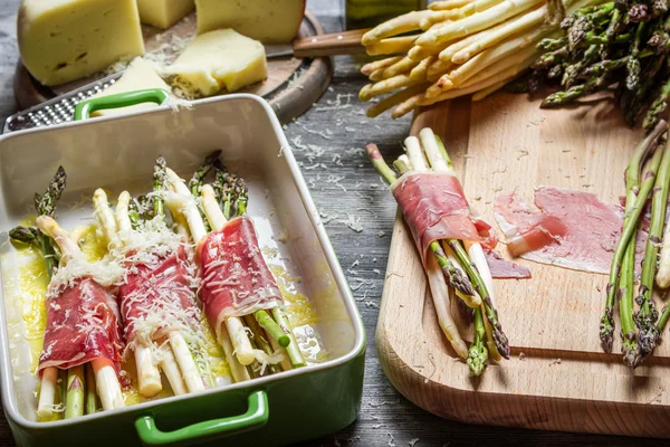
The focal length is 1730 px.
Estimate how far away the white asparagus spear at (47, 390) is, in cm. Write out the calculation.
Opposite edges: (49, 367), (45, 420)
Physical span ≈ 3.9 cm
Span in the image = √((49 − 45)² + (420 − 367)²) = 53 px
Depth = focal length × physical span / span in the image = 1730 × 3.9 / 53 = 127.3 cm
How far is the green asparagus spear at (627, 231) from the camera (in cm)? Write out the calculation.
Opposite edges: (659, 121), (601, 345)
Physical span ≈ 18.6 cm
Span in the image = √((659 − 601)² + (345 − 121)²) = 231 px
Depth = focal length × physical span / span in the image = 1730 × 18.6 / 231 = 139.3 cm
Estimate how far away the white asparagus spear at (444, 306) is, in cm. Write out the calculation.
Opposite edges: (428, 252), (461, 359)
Physical span ≈ 8.7 cm
Span in the image = √((461 − 428)² + (359 − 252)²) = 112 px
Depth = focal length × physical span / span in the image = 1730 × 8.7 / 112 = 134.4 cm
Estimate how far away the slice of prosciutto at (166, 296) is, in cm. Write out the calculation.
Opposite edges: (158, 253), (158, 346)
Physical span ≈ 7.1 cm
Span in the image = 346 − 253 = 93 px
Depth = focal length × physical span / span in the image = 1730 × 7.1 / 93 = 132.1 cm
